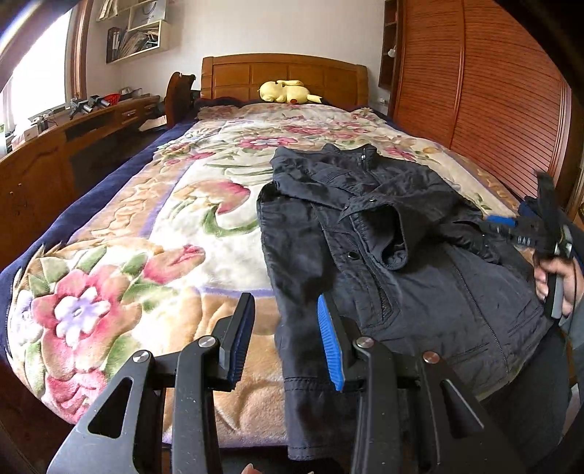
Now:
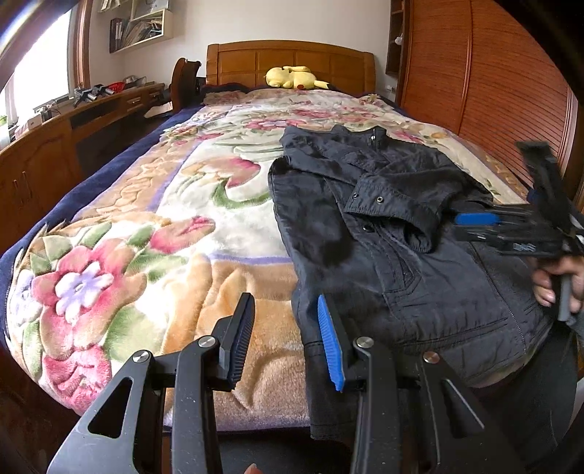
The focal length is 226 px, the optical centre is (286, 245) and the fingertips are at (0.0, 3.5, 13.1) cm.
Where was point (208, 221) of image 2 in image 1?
[199, 251]
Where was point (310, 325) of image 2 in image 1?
[290, 359]
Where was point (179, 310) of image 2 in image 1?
[172, 343]
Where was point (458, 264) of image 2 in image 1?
[441, 291]
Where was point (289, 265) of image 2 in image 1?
[273, 299]
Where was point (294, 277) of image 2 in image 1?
[277, 312]
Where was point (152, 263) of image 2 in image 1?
[146, 293]
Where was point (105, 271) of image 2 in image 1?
[102, 298]
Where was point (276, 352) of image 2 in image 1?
[259, 383]
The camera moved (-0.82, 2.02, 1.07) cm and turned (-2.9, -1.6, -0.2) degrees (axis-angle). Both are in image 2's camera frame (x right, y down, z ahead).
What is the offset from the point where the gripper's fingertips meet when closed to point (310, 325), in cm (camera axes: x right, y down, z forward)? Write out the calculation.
In image 1: (290, 359)
Lens distortion: too large to triangulate
Depth by eye ≈ 11.4 cm
Right of the camera ≈ 1.3 cm
Down from the camera ≈ 4.2 cm
From the fingertips = (right, down, depth) - fingertips = (1.3, 4.2, 11.4) - (0.0, 3.5, 13.1) = (1.3, 0.7, -1.7) cm
Between the fingers? yes
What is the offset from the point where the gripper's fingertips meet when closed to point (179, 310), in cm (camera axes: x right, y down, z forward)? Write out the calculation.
In image 1: (172, 343)
Lens distortion: too large to triangulate
Depth by eye ≈ 14.1 cm
Right of the camera ≈ -7.5 cm
Down from the camera ≈ 4.6 cm
From the fingertips = (right, down, depth) - fingertips = (-7.5, 4.6, 14.1) - (0.0, 3.5, 13.1) = (-7.5, 1.1, 1.0) cm
Between the fingers? no
